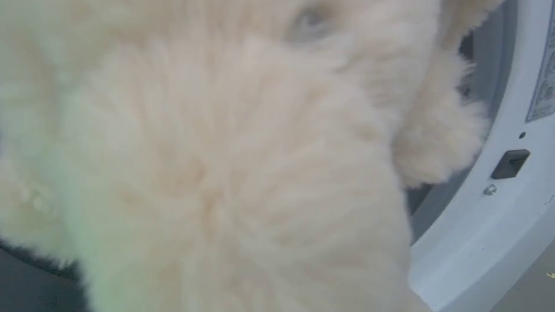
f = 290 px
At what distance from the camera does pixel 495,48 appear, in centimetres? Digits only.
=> 13.6
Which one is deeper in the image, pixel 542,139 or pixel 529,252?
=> pixel 529,252
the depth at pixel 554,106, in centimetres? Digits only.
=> 17.2
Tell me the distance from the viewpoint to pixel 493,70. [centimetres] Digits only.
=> 14.2
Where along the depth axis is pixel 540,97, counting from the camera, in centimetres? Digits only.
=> 16.5
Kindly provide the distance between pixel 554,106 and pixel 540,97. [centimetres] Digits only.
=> 1.6
